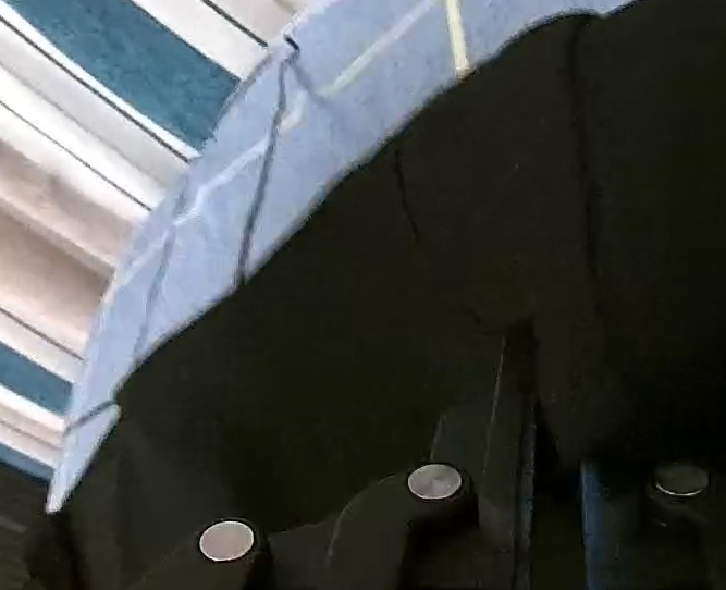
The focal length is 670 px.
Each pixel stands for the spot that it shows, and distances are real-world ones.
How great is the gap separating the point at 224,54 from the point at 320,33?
0.505ft

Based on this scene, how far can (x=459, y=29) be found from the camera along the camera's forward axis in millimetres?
296

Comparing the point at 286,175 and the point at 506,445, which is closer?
the point at 506,445

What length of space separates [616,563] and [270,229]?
0.309 m

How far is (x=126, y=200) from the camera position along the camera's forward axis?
762 millimetres

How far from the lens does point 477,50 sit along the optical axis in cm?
27.2

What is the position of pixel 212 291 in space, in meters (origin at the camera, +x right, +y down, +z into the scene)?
(-0.090, 0.000, 0.393)

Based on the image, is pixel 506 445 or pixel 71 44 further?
pixel 71 44

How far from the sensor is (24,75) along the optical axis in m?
0.645

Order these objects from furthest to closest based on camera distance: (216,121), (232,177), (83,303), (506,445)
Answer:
(83,303) > (216,121) > (232,177) > (506,445)

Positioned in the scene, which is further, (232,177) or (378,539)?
(232,177)

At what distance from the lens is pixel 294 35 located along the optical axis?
530 millimetres

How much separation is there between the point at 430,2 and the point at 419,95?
8.8 cm

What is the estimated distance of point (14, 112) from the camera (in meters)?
0.668

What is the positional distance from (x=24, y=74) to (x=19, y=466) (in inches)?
37.58

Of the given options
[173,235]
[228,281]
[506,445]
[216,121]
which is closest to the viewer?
[506,445]

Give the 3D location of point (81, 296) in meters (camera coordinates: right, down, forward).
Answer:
(-0.390, 0.016, 0.867)

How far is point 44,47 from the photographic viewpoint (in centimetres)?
63.5

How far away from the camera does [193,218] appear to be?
1.660ft

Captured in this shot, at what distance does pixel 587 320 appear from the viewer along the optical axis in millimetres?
115

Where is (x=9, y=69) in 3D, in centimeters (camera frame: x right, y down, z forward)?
(-40.5, -21.7, 63.7)

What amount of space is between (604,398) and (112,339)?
534mm
